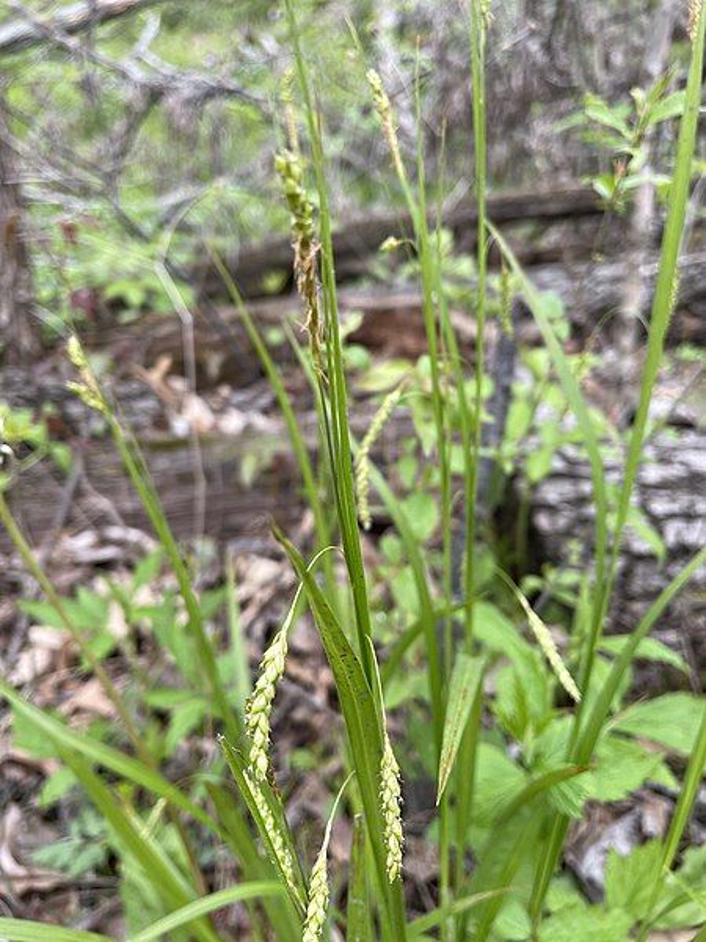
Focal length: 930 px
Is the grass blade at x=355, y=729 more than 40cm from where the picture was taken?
no
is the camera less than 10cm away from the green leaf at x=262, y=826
no
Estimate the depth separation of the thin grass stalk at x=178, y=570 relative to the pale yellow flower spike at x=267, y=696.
10.8cm
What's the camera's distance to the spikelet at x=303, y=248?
18.2cm
